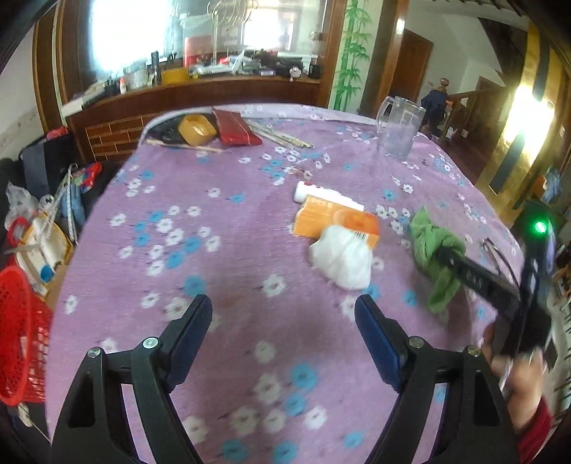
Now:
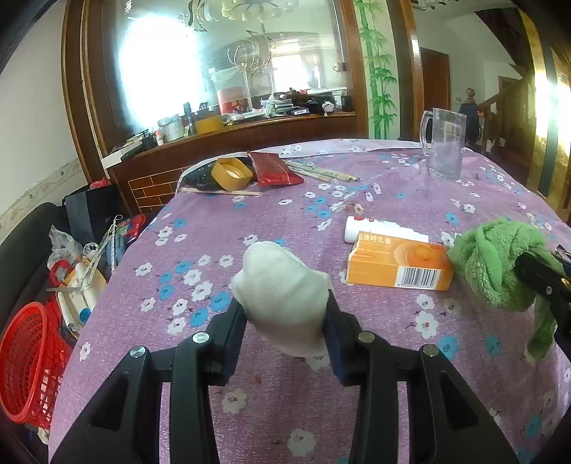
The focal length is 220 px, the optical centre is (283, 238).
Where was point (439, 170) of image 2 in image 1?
[388, 149]
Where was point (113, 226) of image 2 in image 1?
[68, 176]
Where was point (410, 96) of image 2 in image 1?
[379, 75]
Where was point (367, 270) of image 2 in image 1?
[311, 226]
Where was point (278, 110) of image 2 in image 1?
[245, 68]
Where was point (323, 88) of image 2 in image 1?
[293, 51]
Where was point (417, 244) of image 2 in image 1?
[353, 211]
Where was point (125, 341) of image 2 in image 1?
[111, 287]
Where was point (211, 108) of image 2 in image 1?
[178, 58]
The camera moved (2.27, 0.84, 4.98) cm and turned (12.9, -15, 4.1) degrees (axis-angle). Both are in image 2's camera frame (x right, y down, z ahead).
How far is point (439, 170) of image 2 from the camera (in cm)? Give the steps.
Match in image 1: (388, 149)
Lens distortion: too large to triangulate
Depth: about 37.6 cm
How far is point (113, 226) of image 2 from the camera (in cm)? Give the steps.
Match in image 1: (68, 176)
Lens distortion: too large to triangulate
Depth: about 84.7 cm
